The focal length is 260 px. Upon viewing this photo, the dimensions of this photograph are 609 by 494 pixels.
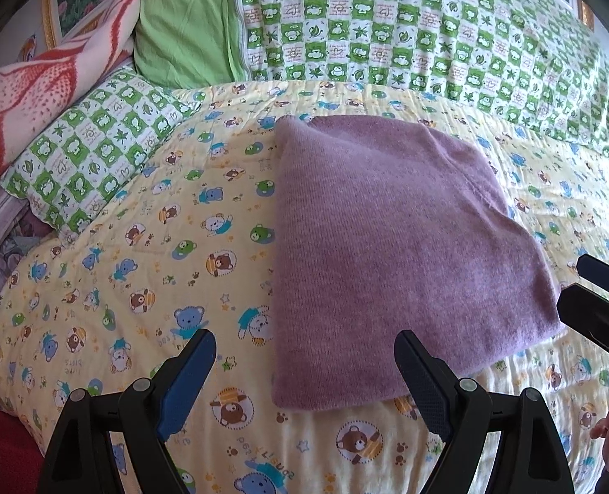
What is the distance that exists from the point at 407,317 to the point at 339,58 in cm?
46.7

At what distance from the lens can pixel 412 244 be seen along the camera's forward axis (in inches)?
6.38

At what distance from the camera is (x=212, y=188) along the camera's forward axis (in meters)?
0.303

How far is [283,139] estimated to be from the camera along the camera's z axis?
0.907ft

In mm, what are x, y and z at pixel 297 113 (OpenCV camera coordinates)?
(-11, -210, 359)

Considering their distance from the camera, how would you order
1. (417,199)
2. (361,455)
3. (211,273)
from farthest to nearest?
1. (211,273)
2. (417,199)
3. (361,455)

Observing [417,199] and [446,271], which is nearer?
[446,271]

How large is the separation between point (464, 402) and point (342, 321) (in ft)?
0.301

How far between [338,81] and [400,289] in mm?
446

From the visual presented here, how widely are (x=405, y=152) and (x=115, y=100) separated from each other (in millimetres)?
461

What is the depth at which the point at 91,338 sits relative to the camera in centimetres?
17.5

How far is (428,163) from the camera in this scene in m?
0.223

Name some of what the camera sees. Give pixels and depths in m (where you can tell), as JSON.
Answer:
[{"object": "yellow bear-print bed cover", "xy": [144, 273], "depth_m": 0.227}, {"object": "green checked pillow", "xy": [90, 146]}, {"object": "purple knit garment", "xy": [393, 249], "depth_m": 0.161}]

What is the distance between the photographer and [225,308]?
0.201 metres

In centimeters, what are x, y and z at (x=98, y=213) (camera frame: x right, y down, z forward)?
(-31.3, -5.7, 29.4)

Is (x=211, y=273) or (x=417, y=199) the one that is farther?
(x=211, y=273)

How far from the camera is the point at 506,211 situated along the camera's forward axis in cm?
18.9

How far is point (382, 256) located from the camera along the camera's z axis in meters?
0.160
